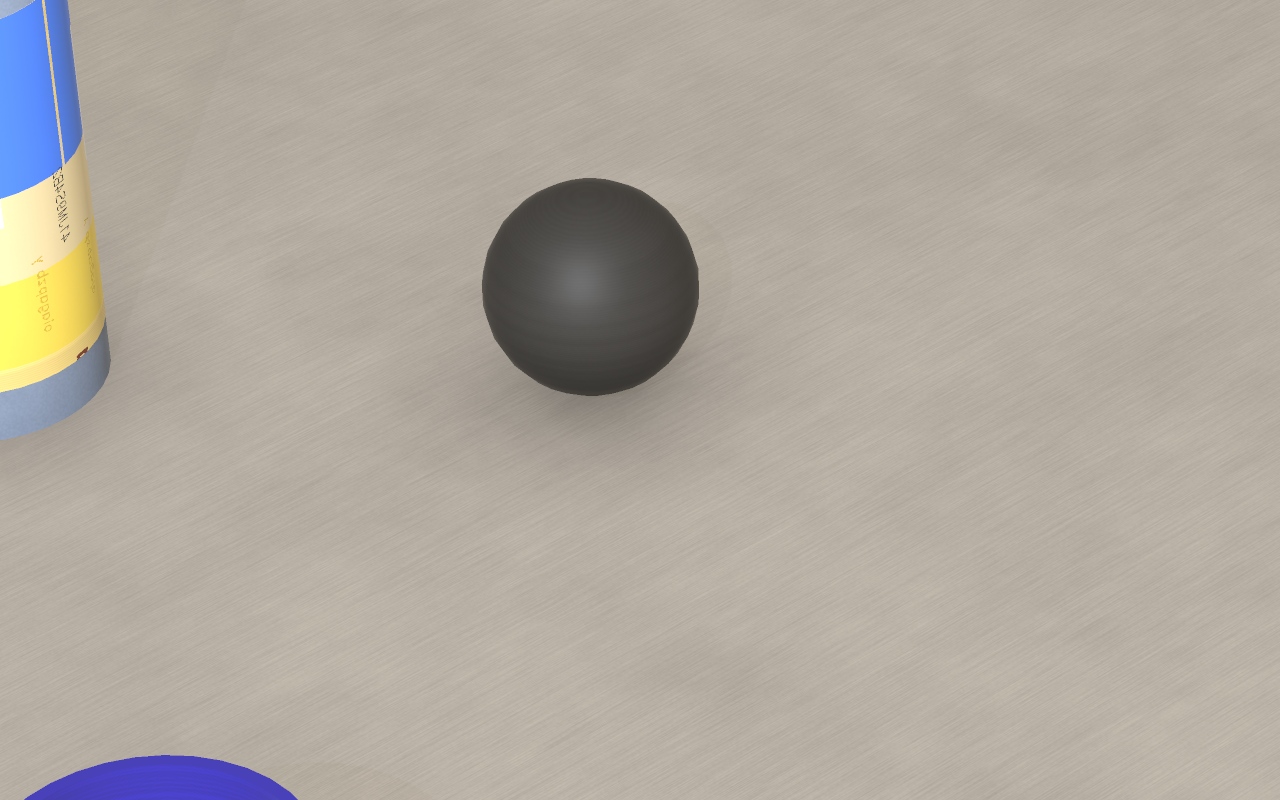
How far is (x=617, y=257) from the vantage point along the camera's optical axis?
1.157 m

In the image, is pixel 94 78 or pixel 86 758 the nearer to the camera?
pixel 86 758

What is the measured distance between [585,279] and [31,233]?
14.2 centimetres

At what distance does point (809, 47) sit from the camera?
4.378 feet

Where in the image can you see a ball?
[590,287]

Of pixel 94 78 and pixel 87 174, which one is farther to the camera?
pixel 94 78

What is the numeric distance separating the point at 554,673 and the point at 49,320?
0.175m

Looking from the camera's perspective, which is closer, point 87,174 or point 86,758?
point 86,758

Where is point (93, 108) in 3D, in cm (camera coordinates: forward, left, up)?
(131.9, 15.9, 8.5)

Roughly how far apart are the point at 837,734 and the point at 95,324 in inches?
9.60

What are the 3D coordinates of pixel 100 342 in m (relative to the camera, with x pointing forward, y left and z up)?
(1.199, 0.142, 0.015)

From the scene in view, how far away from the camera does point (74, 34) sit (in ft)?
4.444

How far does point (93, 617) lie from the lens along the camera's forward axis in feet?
3.681

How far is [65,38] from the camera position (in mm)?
1146

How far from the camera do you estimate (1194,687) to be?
3.562 feet

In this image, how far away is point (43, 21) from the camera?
1.132 meters

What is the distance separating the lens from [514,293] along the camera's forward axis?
116.3 cm

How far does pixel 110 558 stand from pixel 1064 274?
275 mm
